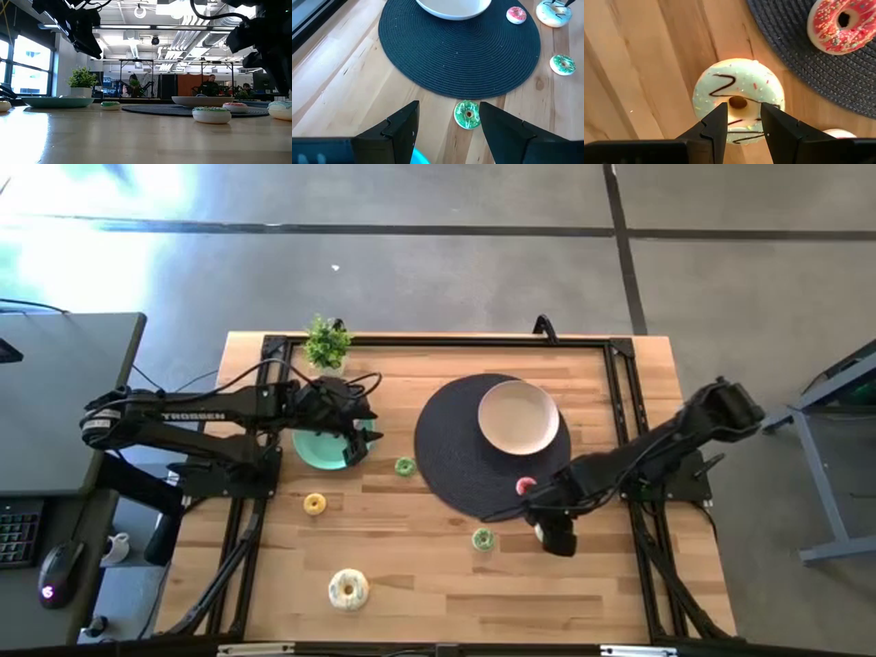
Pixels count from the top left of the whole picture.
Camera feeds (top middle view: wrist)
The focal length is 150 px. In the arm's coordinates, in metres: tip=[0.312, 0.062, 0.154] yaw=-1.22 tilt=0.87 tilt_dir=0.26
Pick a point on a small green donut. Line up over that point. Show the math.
Small green donut: pixel (467, 113)
Spot straight below the gripper: (436, 141)
Gap right in the image ≈ 0.052 m
Gap up in the image ≈ 0.042 m
Image right, in the arm's axes = (cos(yaw), sin(yaw)) = (cos(-1.22), sin(-1.22)) = (0.344, -0.939)
Image up, in the arm's axes = (-sin(yaw), cos(yaw)) = (0.939, 0.344)
Move = gap right × image right + gap up × image up = 0.052 × (0.344, -0.939) + 0.042 × (0.939, 0.344) = (0.057, -0.034) m
Target = tip + move = (0.312, 0.062) + (0.057, -0.034) = (0.369, 0.028) m
Length of the move = √(0.057² + (-0.034)²) = 0.066 m
Lined up to begin with (within 0.02 m)? 0.066 ≥ 0.02, so no
